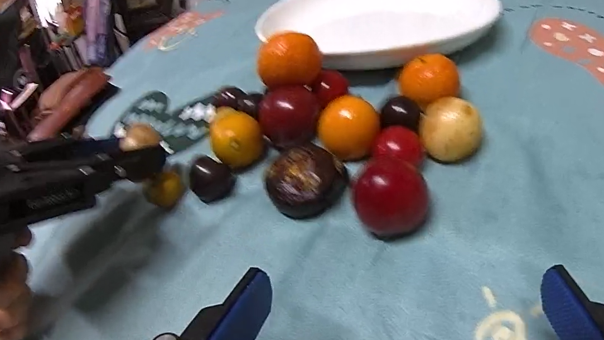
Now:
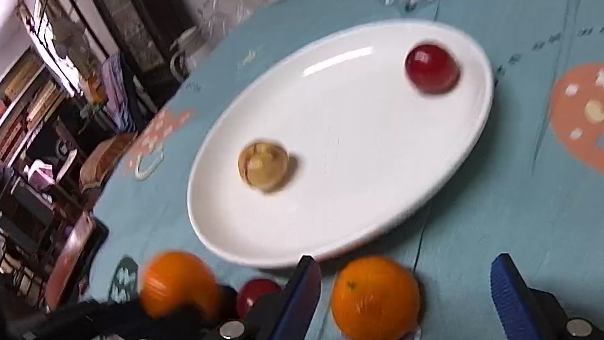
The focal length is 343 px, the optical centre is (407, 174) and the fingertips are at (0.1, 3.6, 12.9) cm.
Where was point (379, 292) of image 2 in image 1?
[441, 67]
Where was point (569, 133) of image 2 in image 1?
[543, 42]
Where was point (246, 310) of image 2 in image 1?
[321, 87]
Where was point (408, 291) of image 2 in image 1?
[455, 73]
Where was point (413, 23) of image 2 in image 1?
out of view
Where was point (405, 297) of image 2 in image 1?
[454, 75]
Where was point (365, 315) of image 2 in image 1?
[430, 78]
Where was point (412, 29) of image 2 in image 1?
out of view
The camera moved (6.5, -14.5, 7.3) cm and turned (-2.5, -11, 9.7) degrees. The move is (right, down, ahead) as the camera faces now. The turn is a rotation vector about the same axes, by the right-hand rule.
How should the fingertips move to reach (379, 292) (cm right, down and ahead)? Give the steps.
In image 1: (441, 67)
Lens distortion: small
Corrected for the turn = (441, 67) rotated by (2.5, 11, -9.7) degrees = (489, 36)
Shift in y = 36 − 292 = -256 px
Pixels from centre = 36 − 174 = -138 px
Depth = (focal length × move down − pixels from centre × move ahead) ÷ shift = (343 × (-14.5) − (-138) × 7.3) ÷ (-256) = (-4973.5 − (-1007.4)) ÷ (-256) = -3966.1 ÷ (-256) = 15.5 cm
Right of the camera ≈ -1.3 cm
Down from the camera ≈ 5.6 cm
From the fingertips = (right, down, depth) − fingertips = (-1.3, 5.6, 15.5) − (0.1, 3.6, 12.9) = (-1.4, 2.0, 2.6) cm
Would the fingertips close on that exact spot? no
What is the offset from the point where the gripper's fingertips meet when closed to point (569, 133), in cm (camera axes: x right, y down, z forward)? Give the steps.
In image 1: (543, 42)
Lens distortion: too large to triangulate
Depth ≈ 19.9 cm
Right of the camera ≈ 10.2 cm
Down from the camera ≈ -2.6 cm
From the fingertips = (right, down, depth) − fingertips = (10.2, -2.6, 19.9) − (0.1, 3.6, 12.9) = (10.1, -6.2, 7.0) cm
Would the fingertips close on that exact spot? no
